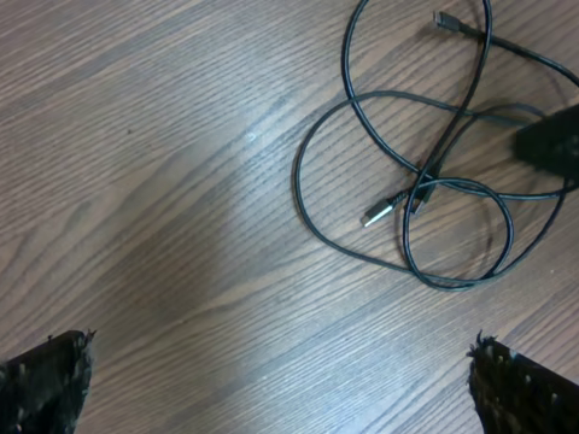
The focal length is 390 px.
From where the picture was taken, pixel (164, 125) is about 12.3 inches away.
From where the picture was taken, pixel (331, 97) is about 13.0 inches away.
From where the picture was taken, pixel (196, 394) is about 13.1 inches away.
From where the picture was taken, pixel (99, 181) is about 12.1 inches away.
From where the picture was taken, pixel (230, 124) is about 12.6 inches away.
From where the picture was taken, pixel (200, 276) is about 12.8 inches away.
